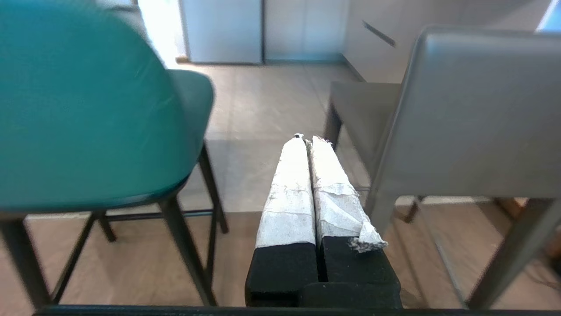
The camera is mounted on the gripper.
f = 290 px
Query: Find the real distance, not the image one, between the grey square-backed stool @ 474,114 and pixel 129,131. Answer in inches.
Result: It's about 17.5in.
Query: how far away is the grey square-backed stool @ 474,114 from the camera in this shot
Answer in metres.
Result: Somewhere near 0.380m.
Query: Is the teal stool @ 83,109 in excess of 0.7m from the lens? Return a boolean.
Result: false
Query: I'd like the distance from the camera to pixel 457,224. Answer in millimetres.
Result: Maybe 1126mm.
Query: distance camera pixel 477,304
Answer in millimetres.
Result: Roughly 714mm from the viewpoint.
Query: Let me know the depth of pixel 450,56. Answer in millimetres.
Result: Around 332mm.
